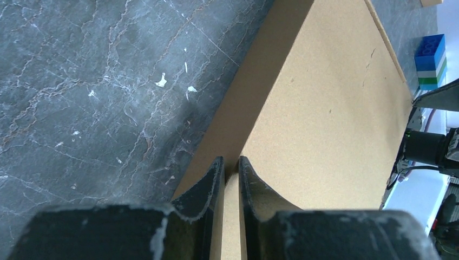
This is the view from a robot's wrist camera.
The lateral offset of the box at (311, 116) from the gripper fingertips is 6.6 cm to the right.
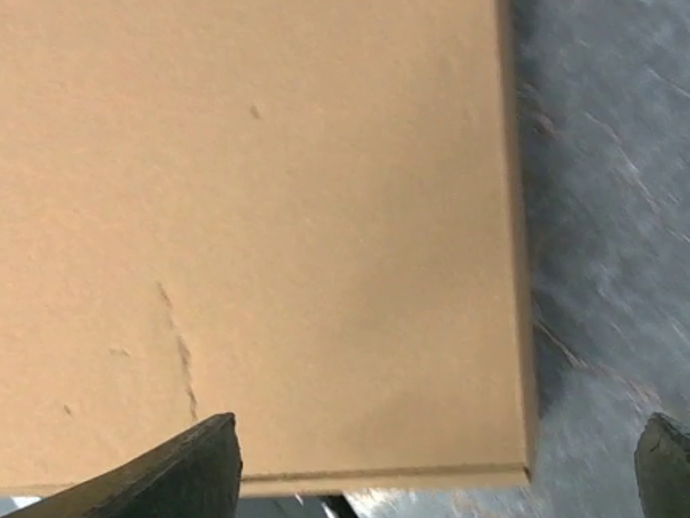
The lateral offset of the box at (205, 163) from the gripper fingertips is 6.6 cm to the left.
